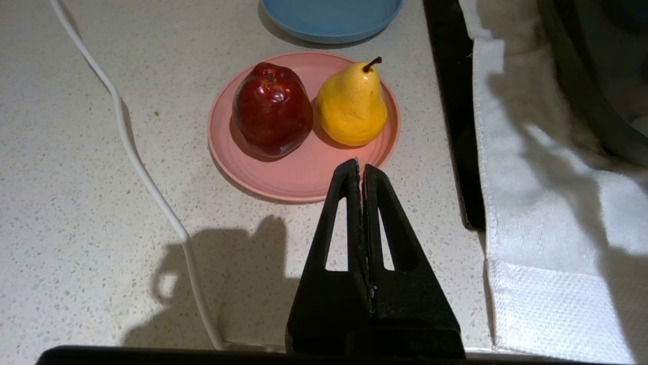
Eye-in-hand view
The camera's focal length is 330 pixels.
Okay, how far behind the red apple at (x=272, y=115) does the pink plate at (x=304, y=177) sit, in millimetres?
45 millimetres.
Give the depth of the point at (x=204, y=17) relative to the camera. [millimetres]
446 millimetres.
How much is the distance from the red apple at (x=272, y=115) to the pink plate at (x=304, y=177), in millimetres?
70 millimetres.
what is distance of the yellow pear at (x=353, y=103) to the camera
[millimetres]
286 millimetres.
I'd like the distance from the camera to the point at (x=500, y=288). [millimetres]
273 millimetres.
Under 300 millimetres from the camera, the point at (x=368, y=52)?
No.
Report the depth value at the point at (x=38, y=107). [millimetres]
358 millimetres.
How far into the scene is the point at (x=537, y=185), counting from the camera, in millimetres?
318 millimetres.
